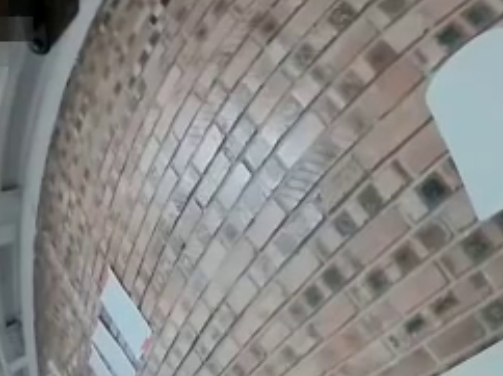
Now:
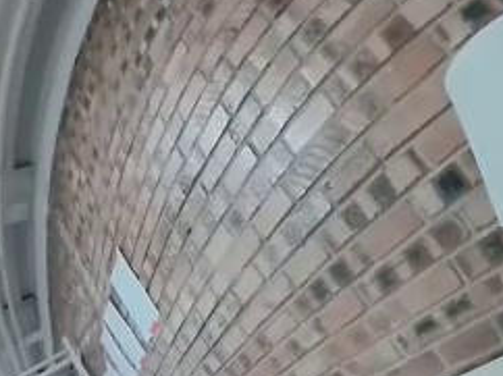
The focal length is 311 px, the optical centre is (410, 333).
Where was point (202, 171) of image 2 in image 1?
[197, 188]
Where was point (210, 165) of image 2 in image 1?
[205, 181]
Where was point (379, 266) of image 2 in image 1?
[369, 270]
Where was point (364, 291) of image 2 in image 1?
[356, 295]
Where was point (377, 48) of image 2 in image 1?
[362, 71]
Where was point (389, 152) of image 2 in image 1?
[376, 164]
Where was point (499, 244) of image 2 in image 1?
[480, 242]
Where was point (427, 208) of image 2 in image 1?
[412, 214]
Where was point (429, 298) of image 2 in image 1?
[417, 297]
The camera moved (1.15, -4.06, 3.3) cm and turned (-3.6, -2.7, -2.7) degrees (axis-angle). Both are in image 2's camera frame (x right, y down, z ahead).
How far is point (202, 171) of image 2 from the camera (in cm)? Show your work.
Same point in image 1: (197, 188)
Lens distortion: too large to triangulate
Depth by eye ≈ 58.5 cm
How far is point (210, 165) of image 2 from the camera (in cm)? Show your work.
Same point in image 1: (205, 181)
Lens distortion: too large to triangulate
Depth by eye ≈ 57.0 cm
